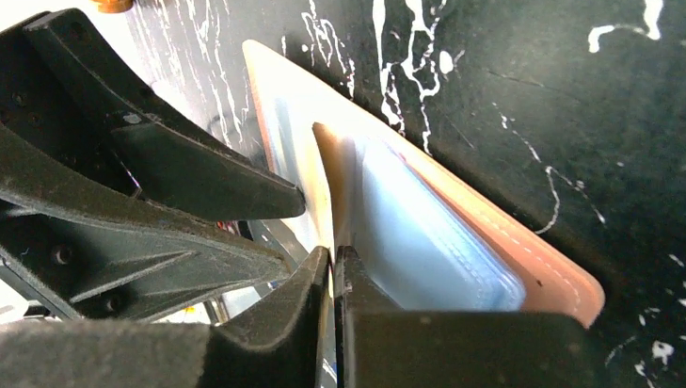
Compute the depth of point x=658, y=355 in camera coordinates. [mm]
74 millimetres
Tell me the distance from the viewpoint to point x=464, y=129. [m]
0.098 metres
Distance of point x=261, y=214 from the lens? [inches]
7.7 inches
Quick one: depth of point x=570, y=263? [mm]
82 millimetres
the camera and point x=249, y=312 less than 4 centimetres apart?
No
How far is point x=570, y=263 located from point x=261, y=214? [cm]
14.2 centimetres
